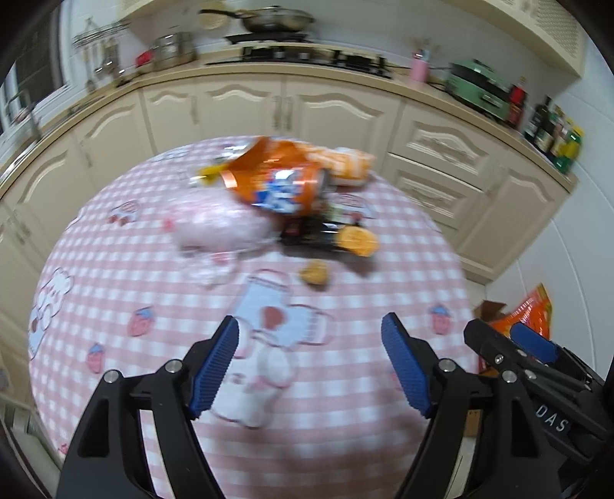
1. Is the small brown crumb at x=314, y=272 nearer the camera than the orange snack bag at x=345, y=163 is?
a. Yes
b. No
a.
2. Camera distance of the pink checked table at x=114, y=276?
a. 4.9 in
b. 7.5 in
b.
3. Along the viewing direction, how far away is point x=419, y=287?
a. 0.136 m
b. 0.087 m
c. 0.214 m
c.
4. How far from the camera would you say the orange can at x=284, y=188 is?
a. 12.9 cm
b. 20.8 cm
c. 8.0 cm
b.
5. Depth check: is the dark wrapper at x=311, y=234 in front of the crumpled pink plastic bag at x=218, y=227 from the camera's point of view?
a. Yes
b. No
b.
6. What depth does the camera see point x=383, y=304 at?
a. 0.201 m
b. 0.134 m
a.
